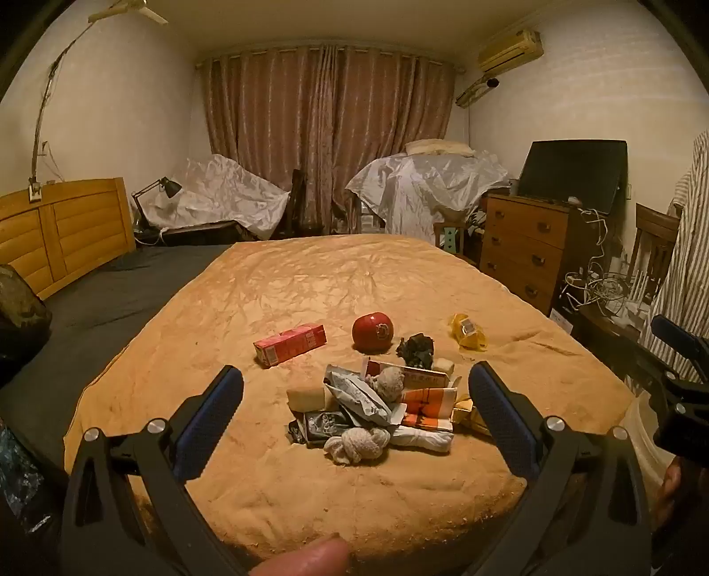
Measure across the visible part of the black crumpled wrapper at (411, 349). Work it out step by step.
Real span ≈ 6.4 cm
Endpoints: (396, 347), (434, 352)
Apparent span = √((434 - 396)² + (352 - 347)²) = 38 px
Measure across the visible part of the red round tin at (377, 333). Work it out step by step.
Real span ≈ 7.6 cm
Endpoints: (351, 333), (393, 333)
Apparent span = 393 - 351 = 42 px
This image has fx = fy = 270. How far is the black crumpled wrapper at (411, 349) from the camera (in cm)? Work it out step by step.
Distance from the camera = focal length · real span / apparent span = 270 · 6.4 / 38 = 45.5 cm
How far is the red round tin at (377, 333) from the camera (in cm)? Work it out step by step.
Distance from the camera = focal length · real span / apparent span = 270 · 7.6 / 42 = 48.9 cm
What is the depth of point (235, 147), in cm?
218.1
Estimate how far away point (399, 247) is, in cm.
124.5
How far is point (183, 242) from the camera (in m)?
1.436
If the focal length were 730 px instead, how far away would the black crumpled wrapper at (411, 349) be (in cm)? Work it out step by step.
Distance from the camera = focal length · real span / apparent span = 730 · 6.4 / 38 = 122.9 cm
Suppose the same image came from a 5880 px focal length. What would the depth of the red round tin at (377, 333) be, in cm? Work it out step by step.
Distance from the camera = focal length · real span / apparent span = 5880 · 7.6 / 42 = 1064.0 cm
